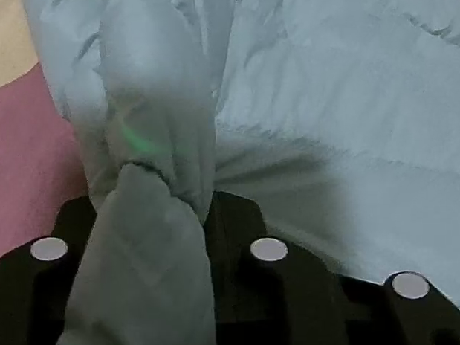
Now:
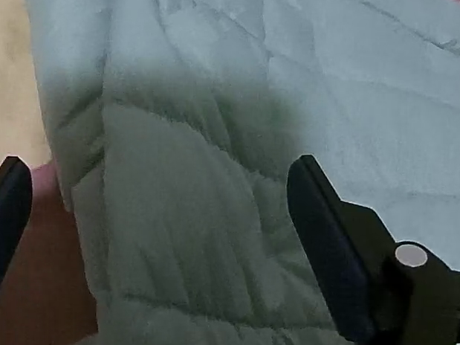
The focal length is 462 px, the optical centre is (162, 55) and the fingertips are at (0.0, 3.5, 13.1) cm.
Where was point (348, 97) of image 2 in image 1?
[314, 63]
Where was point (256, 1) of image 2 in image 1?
out of view
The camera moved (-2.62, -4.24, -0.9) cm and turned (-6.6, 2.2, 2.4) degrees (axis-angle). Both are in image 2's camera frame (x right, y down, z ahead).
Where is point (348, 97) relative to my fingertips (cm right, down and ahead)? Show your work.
Same point in image 1: (314, 63)
Lens distortion: large, but it has little effect on this depth
Corrected for the turn = (314, 63) rotated by (6.6, -2.2, -2.4) degrees = (294, 4)
Disparity in y = 4 - 97 = -93 px
Pixels from centre = 4 - 55 = -51 px
Depth = (focal length * move down - pixels from centre * move ahead) / disparity = (462 * (-4.24) - (-51) * (-0.9)) / (-93) = (-1958.88 - 45.9) / (-93) = -2004.78 / (-93) = 21.6 cm
Right of the camera: about 9.2 cm
Down from the camera: about 2.1 cm
From the fingertips = (right, down, depth) - fingertips = (9.2, 2.1, 21.6) - (0.0, 3.5, 13.1) = (9.2, -1.4, 8.5) cm
Between the fingers? no
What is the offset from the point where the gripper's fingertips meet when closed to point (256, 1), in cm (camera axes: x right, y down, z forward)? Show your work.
Same point in image 1: out of view, so can't triangulate
Depth by eye: about 21.7 cm
Right of the camera = (x - centre x) * depth / focal length = (256 - 162) * 21.7 / 462 = 4.4 cm
Down from the camera = (y - centre y) * depth / focal length = (1 - 55) * 21.7 / 462 = -2.5 cm
From the fingertips = (right, down, depth) - fingertips = (4.4, -2.5, 21.7) - (0.0, 3.5, 13.1) = (4.4, -6.0, 8.6) cm
Between the fingers? no
